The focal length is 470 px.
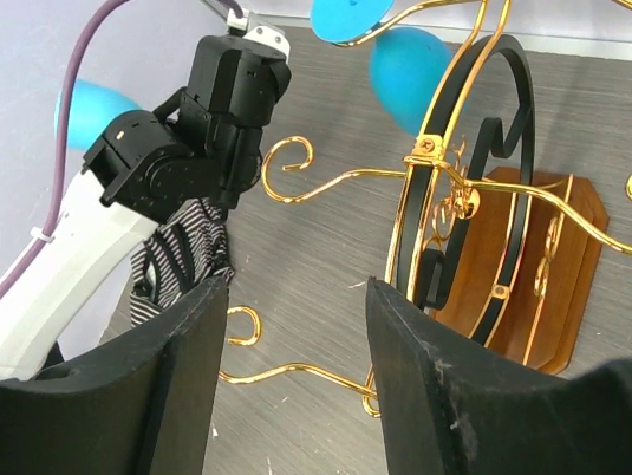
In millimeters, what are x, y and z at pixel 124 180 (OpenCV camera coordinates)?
(-140, -42, 333)

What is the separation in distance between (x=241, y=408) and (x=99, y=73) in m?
0.559

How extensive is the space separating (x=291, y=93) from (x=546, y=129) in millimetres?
371

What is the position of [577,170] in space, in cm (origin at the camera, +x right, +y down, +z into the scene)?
(26.4, -6.8, 47.3)

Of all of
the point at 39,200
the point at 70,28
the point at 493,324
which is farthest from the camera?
the point at 39,200

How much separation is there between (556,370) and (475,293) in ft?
0.327

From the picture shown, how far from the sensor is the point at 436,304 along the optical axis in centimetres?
30.0

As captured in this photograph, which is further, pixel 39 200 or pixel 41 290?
pixel 39 200

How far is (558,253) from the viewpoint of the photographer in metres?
0.451

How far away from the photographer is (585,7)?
1.530 ft

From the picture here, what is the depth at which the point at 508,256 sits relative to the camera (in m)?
0.457

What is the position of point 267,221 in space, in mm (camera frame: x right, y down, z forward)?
(-71, -23, 680)

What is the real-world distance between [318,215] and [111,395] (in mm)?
577

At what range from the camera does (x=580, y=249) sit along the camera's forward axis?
443 mm

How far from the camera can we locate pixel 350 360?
559 millimetres

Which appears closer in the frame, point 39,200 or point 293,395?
point 293,395

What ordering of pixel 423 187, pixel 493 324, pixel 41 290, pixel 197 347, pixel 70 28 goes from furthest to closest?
pixel 70 28 > pixel 493 324 > pixel 41 290 > pixel 423 187 > pixel 197 347

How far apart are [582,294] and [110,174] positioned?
0.429 m

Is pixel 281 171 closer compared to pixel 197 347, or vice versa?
pixel 197 347

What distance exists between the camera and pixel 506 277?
45.1 cm

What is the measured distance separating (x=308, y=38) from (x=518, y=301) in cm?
50.1

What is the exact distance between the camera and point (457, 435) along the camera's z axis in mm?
63

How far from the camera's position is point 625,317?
424mm
